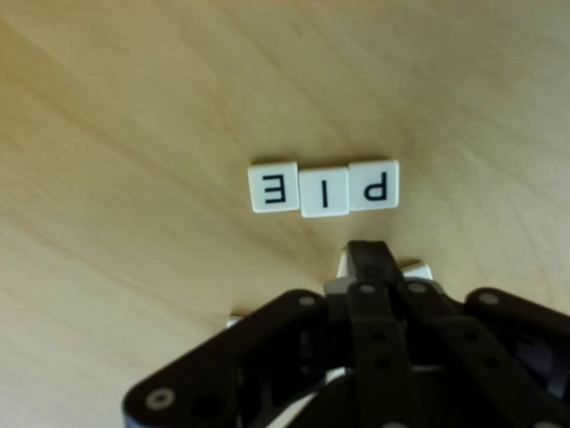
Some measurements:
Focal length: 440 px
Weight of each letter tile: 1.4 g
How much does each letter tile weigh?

1.4 g

Could you estimate how much farther the counter at <87, 268> is from the camera than the spot at pixel <499, 32>? I need it in inches. Just the number.

1.4

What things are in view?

White letter tiles, a black gripper and a light wooden surface.

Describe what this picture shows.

A black gripper is over a light wooden surface, near three white letter tiles lined up in a row, with more white pieces partly hidden beneath it.

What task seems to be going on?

Arranging letter tiles into a word

